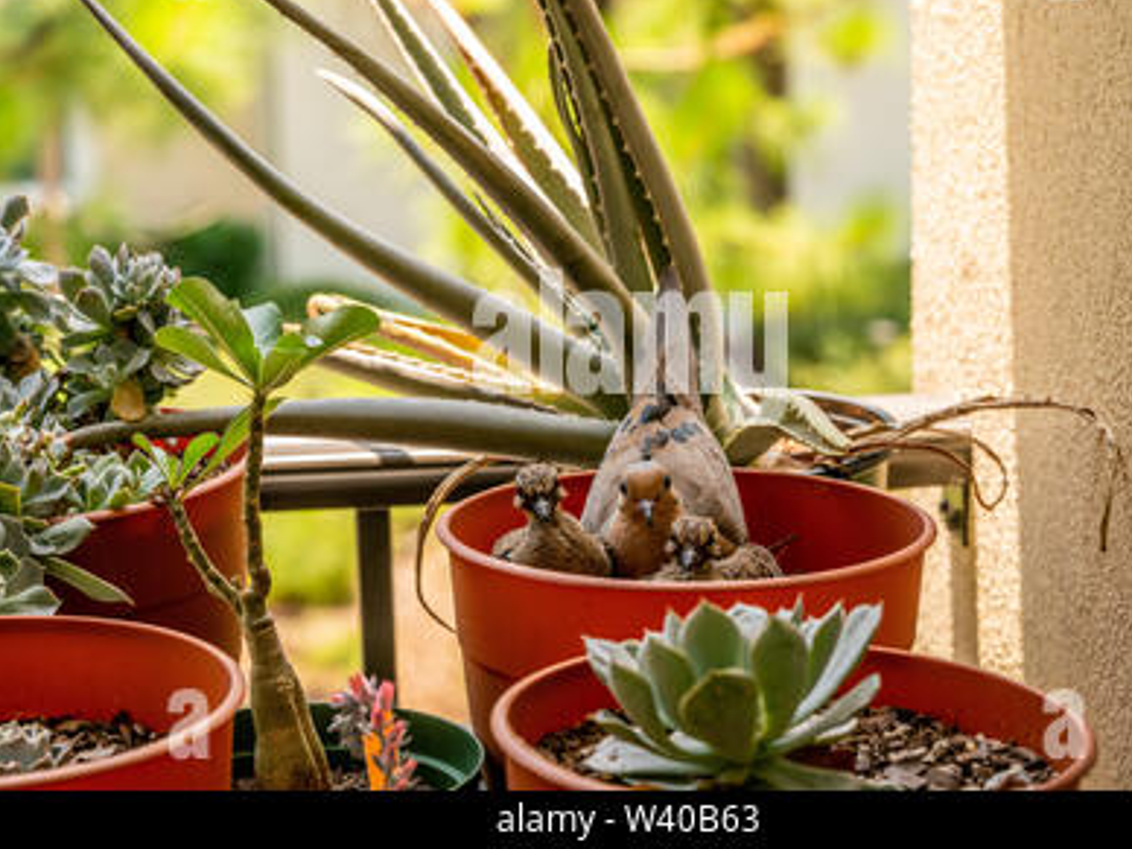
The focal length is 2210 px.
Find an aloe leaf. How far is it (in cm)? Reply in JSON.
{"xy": [348, 231], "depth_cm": 131.8}
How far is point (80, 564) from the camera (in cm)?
132.5
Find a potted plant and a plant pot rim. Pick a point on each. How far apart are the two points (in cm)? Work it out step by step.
Potted plant: at (780, 716), depth ≈ 97.8 cm
Plant pot rim: at (579, 780), depth ≈ 98.2 cm
Gap across the image ≈ 9.4 cm
Depth gap = 98.2 - 97.8 = 0.4 cm
Straight-line distance = √(gap across the image² + depth gap²) = √(9.4² + 0.4²) = 9.4 cm
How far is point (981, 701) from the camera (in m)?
1.11
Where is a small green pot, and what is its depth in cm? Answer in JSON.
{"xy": [427, 748], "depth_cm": 127.9}
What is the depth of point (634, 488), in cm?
127.3
